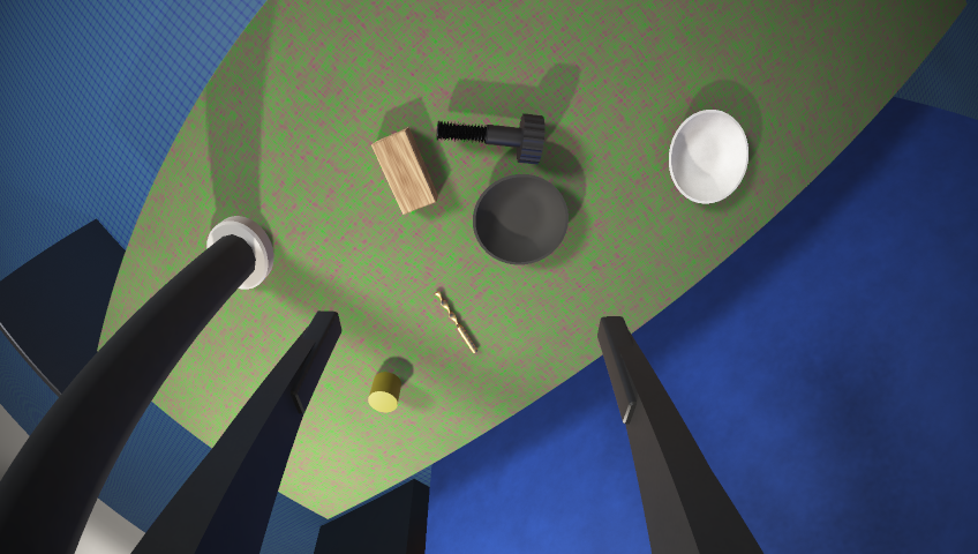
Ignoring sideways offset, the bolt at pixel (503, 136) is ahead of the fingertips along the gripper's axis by 28.8 centimeters.
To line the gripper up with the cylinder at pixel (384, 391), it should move 13.0 centimeters to the left and 30.6 centimeters down.
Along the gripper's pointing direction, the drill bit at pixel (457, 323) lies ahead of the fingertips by 30.1 centimeters.
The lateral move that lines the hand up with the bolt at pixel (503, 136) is 1.5 centimeters to the right.
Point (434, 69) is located 33.1 centimeters from the end effector's fingertips.
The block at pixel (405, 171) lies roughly 30.4 centimeters from the fingertips.
